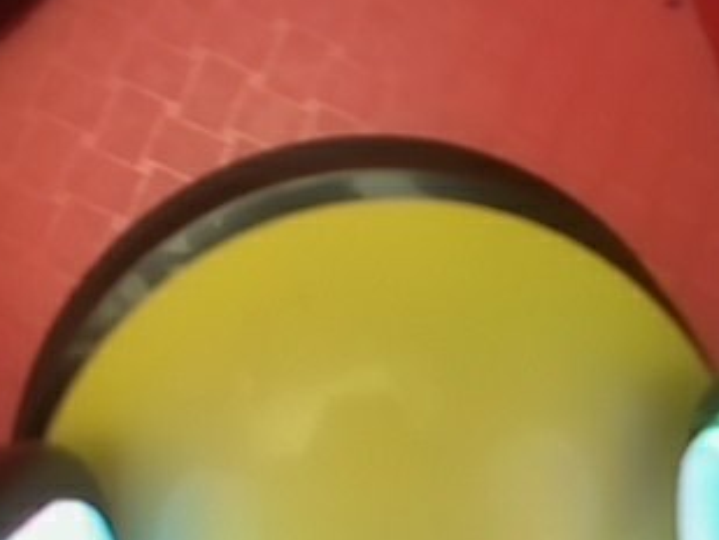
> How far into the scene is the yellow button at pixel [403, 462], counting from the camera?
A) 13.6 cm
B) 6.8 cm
B) 6.8 cm
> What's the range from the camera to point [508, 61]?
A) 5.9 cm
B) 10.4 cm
B) 10.4 cm
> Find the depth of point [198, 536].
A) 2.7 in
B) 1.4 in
A) 2.7 in
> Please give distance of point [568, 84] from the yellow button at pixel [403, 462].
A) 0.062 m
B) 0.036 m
A) 0.062 m
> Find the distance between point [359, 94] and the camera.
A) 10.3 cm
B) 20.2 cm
A) 10.3 cm
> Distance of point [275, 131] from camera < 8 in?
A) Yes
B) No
A) Yes
